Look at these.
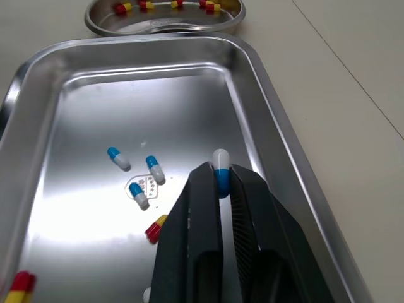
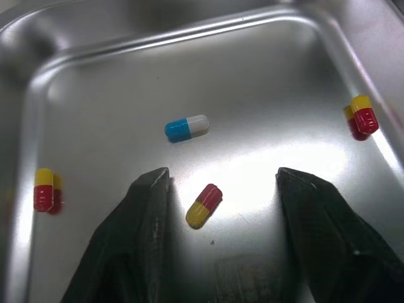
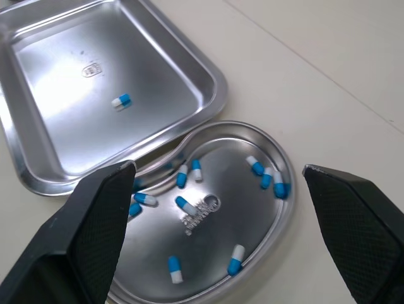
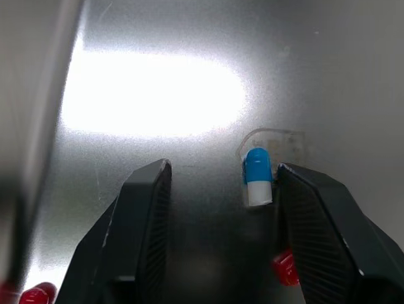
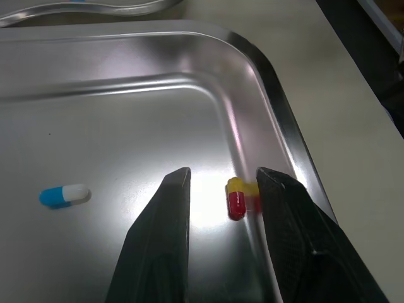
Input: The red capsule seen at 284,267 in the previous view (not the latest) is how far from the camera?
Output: Roughly 99 mm.
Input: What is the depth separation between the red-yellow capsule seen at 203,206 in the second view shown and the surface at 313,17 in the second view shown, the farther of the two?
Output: Roughly 37 mm.
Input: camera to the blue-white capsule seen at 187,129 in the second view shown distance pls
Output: Roughly 111 mm.
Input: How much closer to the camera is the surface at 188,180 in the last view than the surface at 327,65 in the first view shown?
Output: 177 mm.
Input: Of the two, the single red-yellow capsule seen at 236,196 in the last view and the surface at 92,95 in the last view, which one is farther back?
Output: The surface at 92,95 in the last view.
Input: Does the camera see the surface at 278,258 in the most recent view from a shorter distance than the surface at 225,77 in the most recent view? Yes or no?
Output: Yes.
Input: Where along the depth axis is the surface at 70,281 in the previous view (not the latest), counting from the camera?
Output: Roughly 67 mm.
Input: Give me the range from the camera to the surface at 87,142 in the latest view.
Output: Roughly 128 mm.
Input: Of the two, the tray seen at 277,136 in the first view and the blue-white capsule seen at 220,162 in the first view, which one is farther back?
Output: The tray.
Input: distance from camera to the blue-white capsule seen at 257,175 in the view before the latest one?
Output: Roughly 104 mm.
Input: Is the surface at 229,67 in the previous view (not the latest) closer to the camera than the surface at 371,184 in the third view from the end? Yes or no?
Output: No.
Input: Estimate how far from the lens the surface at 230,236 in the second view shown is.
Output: Roughly 97 mm.
